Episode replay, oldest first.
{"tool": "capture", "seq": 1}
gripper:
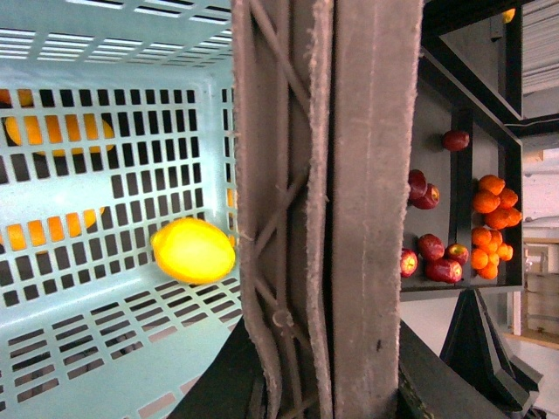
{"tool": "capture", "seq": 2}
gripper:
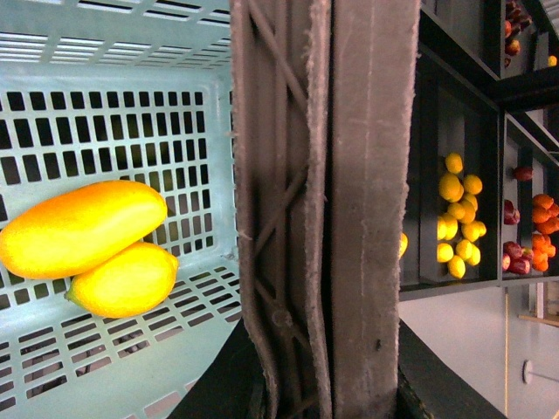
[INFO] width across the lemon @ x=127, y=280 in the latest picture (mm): 52
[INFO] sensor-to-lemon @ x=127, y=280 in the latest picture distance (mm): 268
